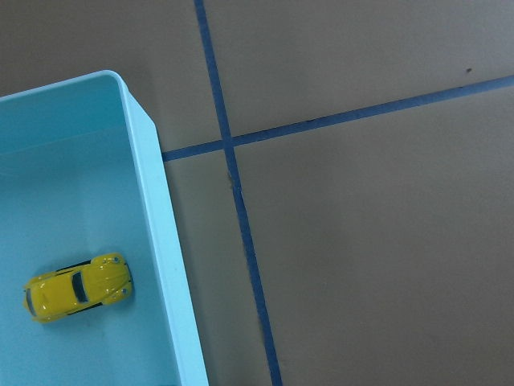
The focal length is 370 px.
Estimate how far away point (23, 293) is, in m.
0.387
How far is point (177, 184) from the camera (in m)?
0.391
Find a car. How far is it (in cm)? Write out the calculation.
Pixel: (88, 285)
Edge pixels: (69, 266), (84, 310)
Size in the image = √((84 - 69)² + (310 - 266)²) = 46 px
Real size ≈ 4.5 cm
Depth = focal length · real size / size in the image = 370 · 4.5 / 46 = 36.2 cm
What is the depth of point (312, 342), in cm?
37.2
